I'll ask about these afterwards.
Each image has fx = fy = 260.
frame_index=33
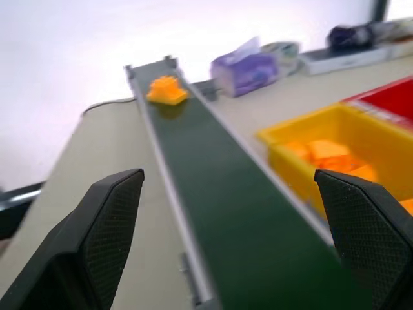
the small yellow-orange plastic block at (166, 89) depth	39.5cm
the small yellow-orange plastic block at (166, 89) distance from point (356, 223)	35.8cm
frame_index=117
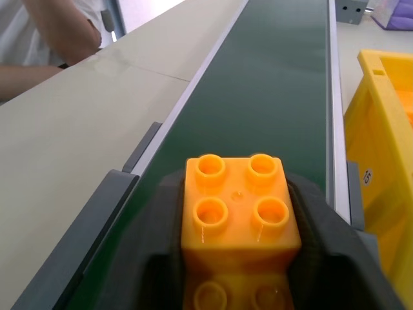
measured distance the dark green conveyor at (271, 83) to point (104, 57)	28.1cm
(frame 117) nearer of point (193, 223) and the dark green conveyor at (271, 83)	point (193, 223)
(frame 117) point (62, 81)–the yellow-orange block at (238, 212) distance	32.1cm
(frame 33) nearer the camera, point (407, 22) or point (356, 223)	point (356, 223)
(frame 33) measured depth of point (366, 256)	7.2cm
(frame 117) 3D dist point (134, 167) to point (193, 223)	5.3cm
